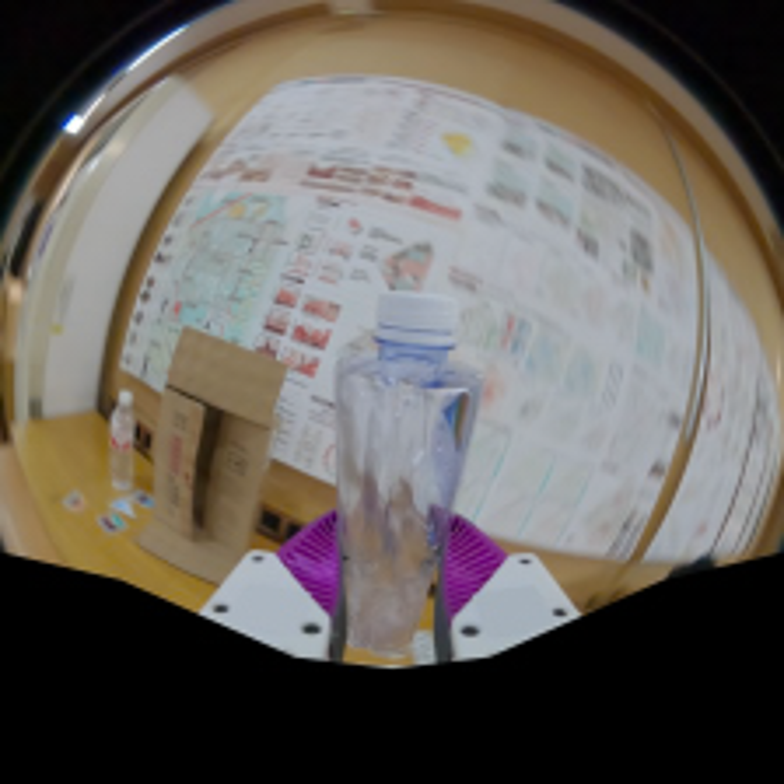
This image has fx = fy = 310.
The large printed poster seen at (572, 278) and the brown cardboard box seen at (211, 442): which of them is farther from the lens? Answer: The large printed poster is further.
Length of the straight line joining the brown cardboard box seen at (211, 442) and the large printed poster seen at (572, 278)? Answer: Looks like 0.834 metres.
